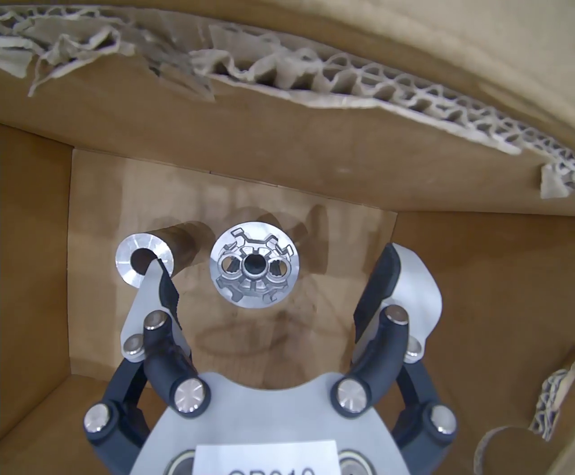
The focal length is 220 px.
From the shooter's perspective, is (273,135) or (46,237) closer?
(273,135)

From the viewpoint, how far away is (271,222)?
193mm

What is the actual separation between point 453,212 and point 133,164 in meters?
0.248

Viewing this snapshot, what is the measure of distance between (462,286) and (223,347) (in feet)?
0.657

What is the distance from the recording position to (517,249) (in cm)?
9.9

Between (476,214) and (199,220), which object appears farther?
(199,220)

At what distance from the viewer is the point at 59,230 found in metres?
0.175

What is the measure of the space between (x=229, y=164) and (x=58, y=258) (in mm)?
174

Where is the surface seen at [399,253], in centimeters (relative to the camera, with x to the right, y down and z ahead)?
(5.0, 0.6, 8.9)

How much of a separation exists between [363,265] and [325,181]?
0.357ft

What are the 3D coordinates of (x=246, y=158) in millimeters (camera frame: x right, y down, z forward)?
(-18, -43, 115)

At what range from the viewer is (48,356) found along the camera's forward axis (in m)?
0.180

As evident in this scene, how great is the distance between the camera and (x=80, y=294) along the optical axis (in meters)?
0.194

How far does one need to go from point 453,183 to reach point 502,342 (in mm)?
84

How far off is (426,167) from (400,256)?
3.6 centimetres

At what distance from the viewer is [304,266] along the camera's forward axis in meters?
0.201

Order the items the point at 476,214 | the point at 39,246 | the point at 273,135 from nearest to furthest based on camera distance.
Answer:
the point at 273,135 → the point at 476,214 → the point at 39,246

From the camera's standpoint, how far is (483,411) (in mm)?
100

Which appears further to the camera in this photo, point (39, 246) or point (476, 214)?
point (39, 246)

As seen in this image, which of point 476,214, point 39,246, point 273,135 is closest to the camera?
point 273,135

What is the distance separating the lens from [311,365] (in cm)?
22.0

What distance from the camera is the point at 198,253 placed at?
19.4 centimetres

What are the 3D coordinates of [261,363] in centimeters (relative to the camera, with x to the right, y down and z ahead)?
(-1.8, 12.1, 21.5)
